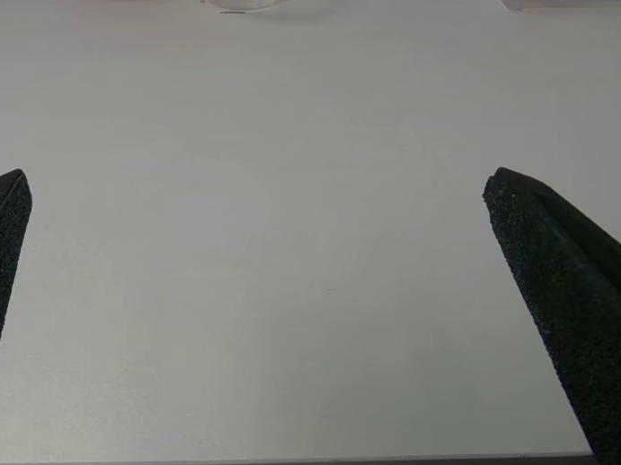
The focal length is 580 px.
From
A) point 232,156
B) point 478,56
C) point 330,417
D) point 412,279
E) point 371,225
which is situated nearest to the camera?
point 330,417

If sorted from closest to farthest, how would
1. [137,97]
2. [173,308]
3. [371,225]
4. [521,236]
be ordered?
[521,236] → [173,308] → [371,225] → [137,97]

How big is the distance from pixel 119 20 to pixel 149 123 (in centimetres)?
13.9

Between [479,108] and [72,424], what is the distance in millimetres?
291

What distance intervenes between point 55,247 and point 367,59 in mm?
246

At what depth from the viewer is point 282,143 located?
1.112 ft

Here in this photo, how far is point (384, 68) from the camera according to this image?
0.398 m

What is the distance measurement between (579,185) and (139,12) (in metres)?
0.331

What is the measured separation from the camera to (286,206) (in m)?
0.305

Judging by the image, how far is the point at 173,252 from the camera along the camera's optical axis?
0.278m

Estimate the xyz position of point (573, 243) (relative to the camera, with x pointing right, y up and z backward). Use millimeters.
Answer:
(43, -2, -104)

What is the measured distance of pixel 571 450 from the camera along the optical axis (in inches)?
9.09

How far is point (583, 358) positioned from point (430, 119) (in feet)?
0.916

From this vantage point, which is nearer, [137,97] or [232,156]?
[232,156]

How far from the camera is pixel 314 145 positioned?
13.36 inches

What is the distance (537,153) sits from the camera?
0.346 metres

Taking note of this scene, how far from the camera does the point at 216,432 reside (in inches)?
8.72

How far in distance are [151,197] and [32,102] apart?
0.412 ft

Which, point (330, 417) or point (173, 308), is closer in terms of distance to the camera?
point (330, 417)

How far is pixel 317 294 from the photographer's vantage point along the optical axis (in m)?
0.268

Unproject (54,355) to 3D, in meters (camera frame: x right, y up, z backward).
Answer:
(-0.109, -0.053, -0.236)

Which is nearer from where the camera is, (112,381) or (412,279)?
(112,381)

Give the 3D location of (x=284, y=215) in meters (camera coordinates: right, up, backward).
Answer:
(-0.014, 0.009, -0.300)
